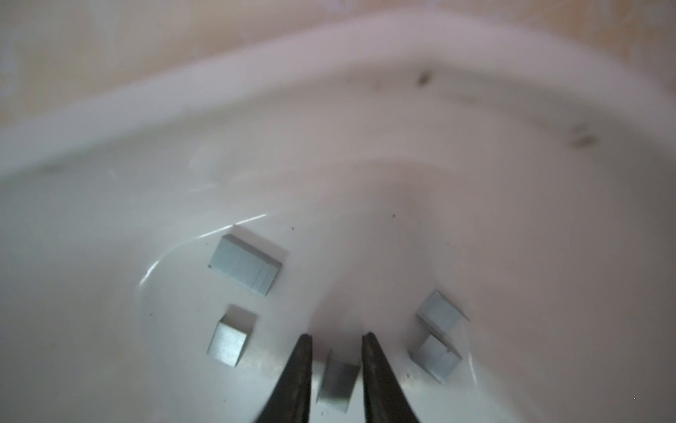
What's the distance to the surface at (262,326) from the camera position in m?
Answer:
~0.096 meters.
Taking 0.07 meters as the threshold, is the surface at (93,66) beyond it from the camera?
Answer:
Yes.
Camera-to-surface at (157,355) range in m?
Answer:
~0.099 meters.
